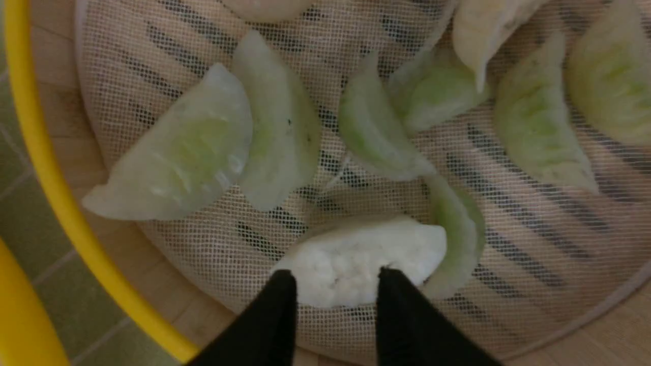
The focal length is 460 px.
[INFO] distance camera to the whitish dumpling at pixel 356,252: 15 cm.
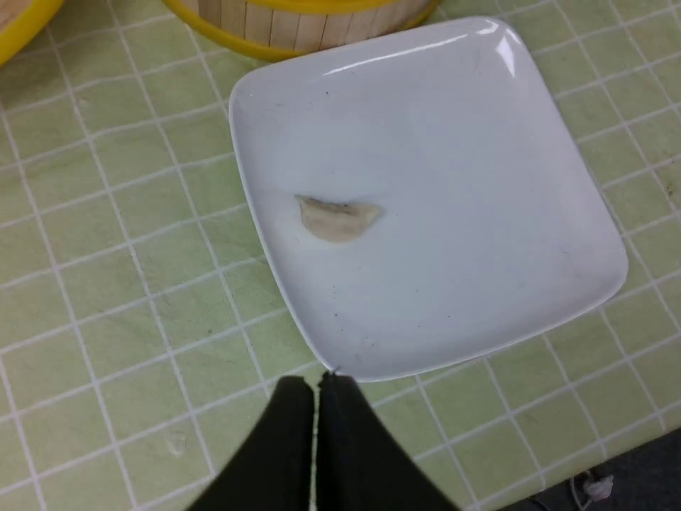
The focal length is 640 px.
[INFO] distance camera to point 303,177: 44 cm.
